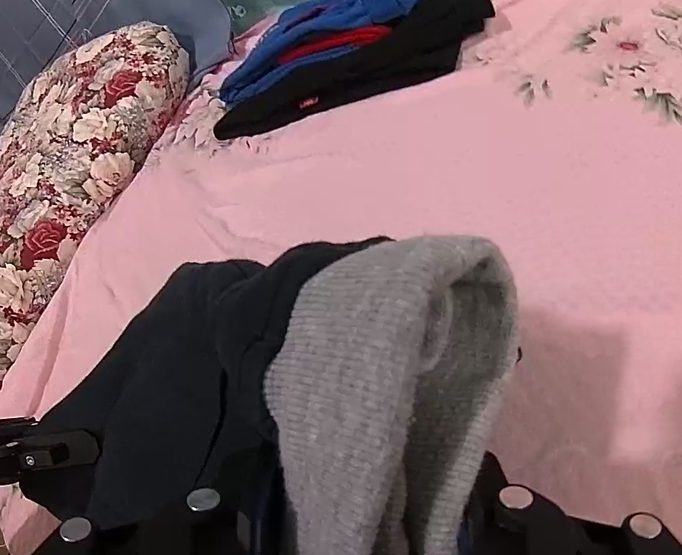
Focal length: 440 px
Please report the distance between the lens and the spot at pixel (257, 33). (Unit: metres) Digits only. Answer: 0.647
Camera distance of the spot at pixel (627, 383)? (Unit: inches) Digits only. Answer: 5.8
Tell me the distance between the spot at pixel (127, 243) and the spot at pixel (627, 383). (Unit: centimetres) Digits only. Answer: 50.5
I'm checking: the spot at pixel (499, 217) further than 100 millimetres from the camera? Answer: Yep.
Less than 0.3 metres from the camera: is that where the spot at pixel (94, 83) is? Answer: Nope.
